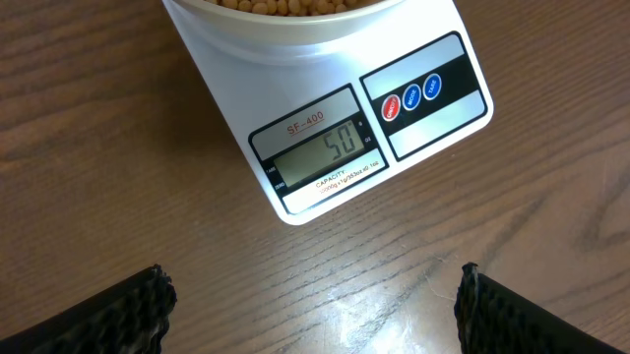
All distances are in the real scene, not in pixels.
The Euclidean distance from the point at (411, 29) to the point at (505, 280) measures 181 millimetres.
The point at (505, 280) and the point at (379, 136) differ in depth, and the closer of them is the point at (379, 136).
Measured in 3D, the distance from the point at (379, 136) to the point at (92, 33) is 183 millimetres.
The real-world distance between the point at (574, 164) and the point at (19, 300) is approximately 373 millimetres.
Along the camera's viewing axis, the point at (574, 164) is 228 millimetres out.
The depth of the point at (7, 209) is 186 millimetres.
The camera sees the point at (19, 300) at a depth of 187 millimetres.
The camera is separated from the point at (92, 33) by 189 millimetres.
